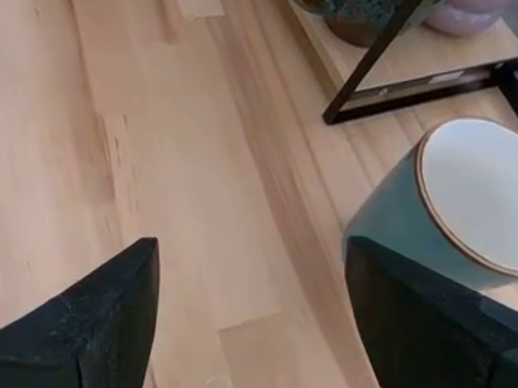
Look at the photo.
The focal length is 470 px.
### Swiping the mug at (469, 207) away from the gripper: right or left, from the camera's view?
Right

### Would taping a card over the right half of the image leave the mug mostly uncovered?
No

